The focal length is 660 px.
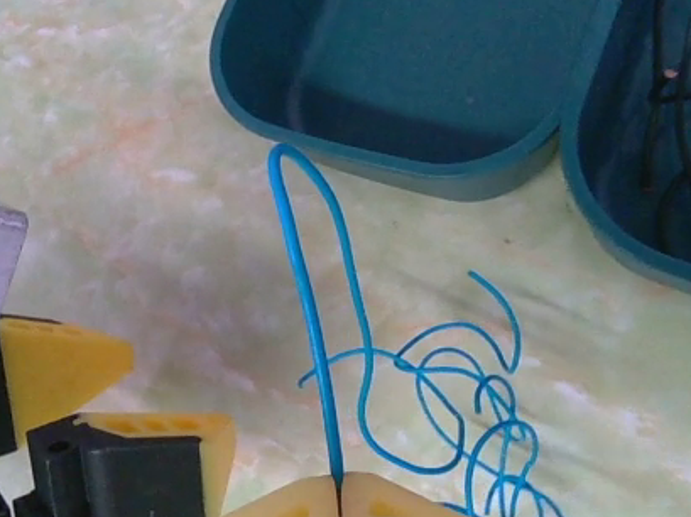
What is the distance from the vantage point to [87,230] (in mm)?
376

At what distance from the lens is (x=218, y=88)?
0.290 meters

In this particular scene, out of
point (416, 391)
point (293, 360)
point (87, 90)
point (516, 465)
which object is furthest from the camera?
point (87, 90)

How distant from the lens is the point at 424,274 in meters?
0.308

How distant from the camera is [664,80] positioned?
0.941ft

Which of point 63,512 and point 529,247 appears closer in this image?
point 63,512

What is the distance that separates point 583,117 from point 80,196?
283mm

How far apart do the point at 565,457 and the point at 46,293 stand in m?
0.288

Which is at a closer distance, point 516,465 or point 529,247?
point 516,465

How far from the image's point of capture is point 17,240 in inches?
7.74

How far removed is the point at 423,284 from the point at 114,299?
172 mm

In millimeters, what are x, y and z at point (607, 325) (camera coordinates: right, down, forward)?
(110, 28, 279)

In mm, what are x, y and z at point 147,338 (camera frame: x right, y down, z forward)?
(-105, 42, 346)

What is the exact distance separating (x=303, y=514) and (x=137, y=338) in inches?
11.37

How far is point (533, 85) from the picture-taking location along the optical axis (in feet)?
1.017

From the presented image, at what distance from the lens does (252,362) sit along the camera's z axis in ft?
1.062

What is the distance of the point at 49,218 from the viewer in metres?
0.387

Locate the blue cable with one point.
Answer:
(316, 337)
